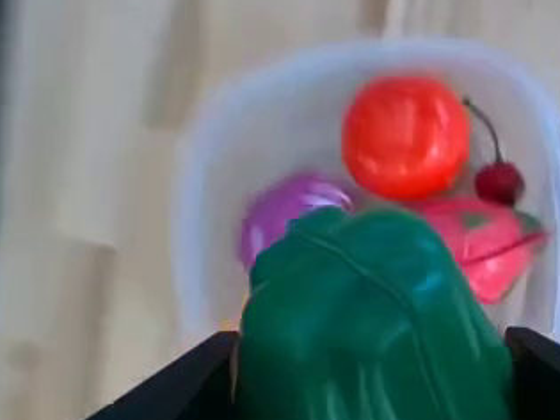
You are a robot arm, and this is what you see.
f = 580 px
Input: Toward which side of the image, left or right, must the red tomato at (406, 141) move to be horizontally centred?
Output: left
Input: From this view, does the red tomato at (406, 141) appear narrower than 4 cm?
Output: No
